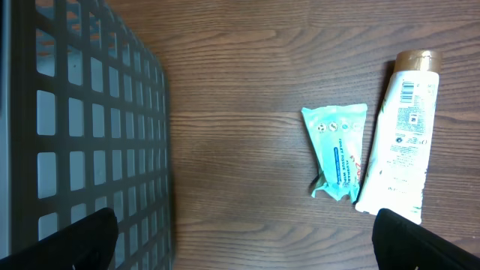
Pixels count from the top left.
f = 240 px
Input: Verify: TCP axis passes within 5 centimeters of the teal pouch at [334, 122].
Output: no
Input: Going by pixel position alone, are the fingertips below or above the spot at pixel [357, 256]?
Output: above
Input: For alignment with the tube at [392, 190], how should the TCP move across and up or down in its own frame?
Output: right by 19.2 centimeters, down by 12.5 centimeters
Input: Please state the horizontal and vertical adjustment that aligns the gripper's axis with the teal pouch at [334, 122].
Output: right by 12.1 centimeters, down by 5.1 centimeters
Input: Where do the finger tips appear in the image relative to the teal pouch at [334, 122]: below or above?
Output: below
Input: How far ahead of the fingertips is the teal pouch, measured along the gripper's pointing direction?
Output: 22.0 centimeters
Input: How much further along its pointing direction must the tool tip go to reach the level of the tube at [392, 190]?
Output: 17.4 centimeters
